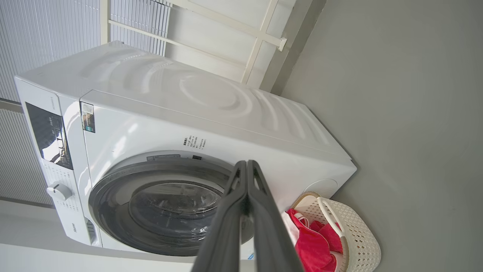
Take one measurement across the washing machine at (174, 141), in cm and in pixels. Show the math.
Actual span ≈ 83.3 cm
Opposite edges: (47, 188), (288, 100)
Span in pixels = √((288 − 47)² + (188 − 100)²) = 257 px
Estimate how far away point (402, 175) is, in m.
0.419
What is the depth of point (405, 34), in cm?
48.0
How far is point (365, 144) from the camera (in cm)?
53.4
